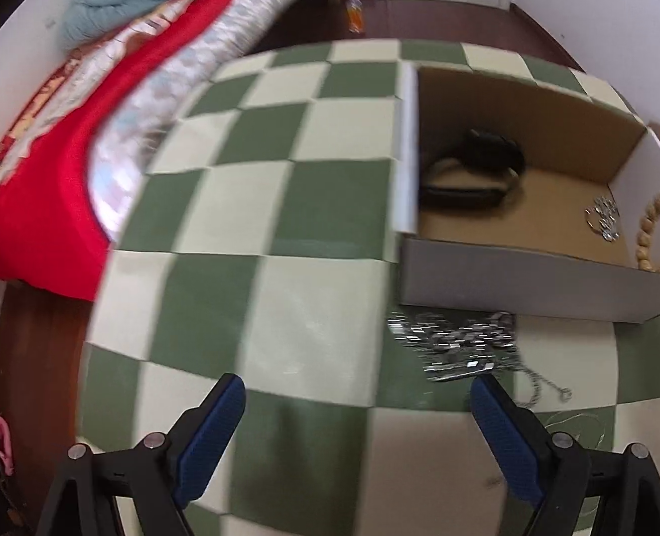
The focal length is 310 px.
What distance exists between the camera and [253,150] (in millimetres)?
237

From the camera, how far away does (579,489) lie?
35mm

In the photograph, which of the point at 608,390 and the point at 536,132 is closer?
the point at 608,390

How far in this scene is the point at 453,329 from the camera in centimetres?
15.1

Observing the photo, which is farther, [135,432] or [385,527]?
[135,432]

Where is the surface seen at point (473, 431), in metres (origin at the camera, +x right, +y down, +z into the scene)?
(0.071, 0.082, 0.127)

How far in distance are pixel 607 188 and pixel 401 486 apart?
0.261 meters

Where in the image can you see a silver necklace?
(455, 341)

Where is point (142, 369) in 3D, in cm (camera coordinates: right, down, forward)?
(-12.9, 6.6, 17.4)

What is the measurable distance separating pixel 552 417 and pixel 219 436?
161 mm

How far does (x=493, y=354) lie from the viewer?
0.465 feet

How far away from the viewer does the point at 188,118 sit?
0.942ft

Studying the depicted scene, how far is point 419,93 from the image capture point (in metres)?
0.168

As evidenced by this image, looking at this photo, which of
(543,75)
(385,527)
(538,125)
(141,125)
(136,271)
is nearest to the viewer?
(385,527)

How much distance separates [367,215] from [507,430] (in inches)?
5.85

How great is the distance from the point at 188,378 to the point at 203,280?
2.52 inches

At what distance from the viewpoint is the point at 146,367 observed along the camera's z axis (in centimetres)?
17.4

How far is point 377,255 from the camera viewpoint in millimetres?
177
